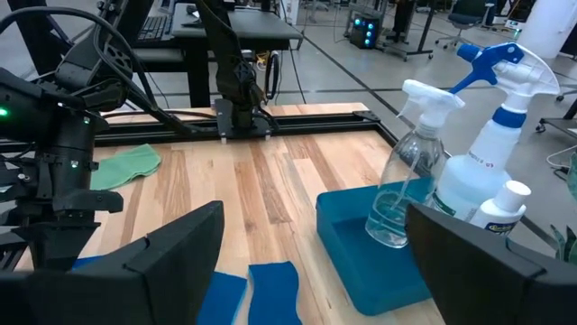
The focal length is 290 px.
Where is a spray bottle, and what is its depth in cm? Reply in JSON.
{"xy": [506, 63], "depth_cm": 32.8}
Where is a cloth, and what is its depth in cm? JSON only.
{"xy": [135, 162], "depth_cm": 61.5}
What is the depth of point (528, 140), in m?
2.811
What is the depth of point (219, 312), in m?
0.364
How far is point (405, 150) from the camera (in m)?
0.409
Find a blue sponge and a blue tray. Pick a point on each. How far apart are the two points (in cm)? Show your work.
Blue sponge: pixel (275, 276), depth ≈ 41.5 cm
Blue tray: pixel (377, 270), depth ≈ 44.7 cm
Offset in the image plane ≈ 15.4 cm
Depth offset = 44.7 − 41.5 = 3.2 cm
Straight-line distance = √(offset in the image plane² + depth offset²) = √(15.4² + 3.2²) = 15.7 cm
